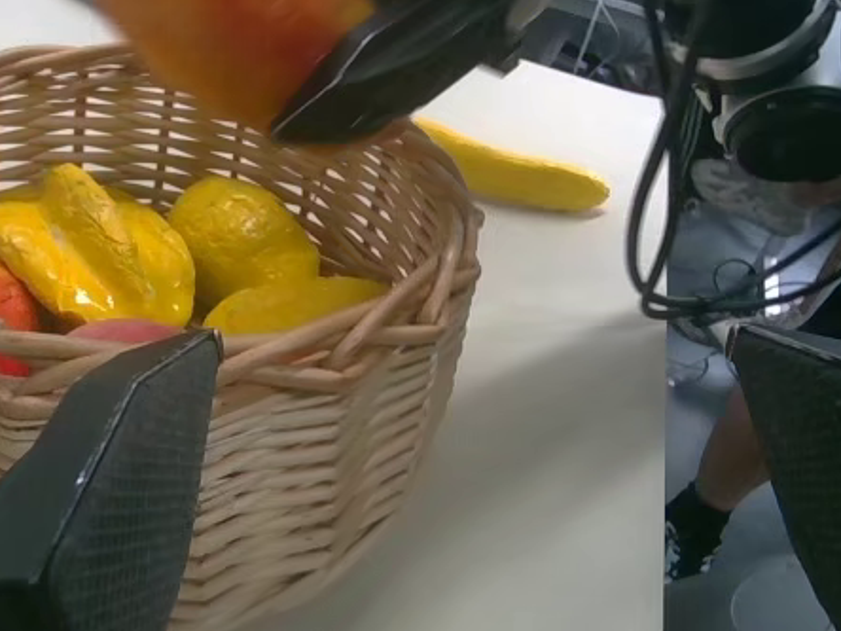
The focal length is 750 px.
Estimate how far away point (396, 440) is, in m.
0.213
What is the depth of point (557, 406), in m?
0.326
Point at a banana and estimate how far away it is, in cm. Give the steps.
Pixel: (516, 175)
Endpoints: (498, 204), (514, 152)
Size in pixels = √((514 - 498)² + (204 - 152)²) = 54 px
Actual size ≈ 3.4 cm
Distance = focal length × actual size / size in pixels = 750 × 3.4 / 54 = 47.2 cm
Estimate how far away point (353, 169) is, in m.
0.308
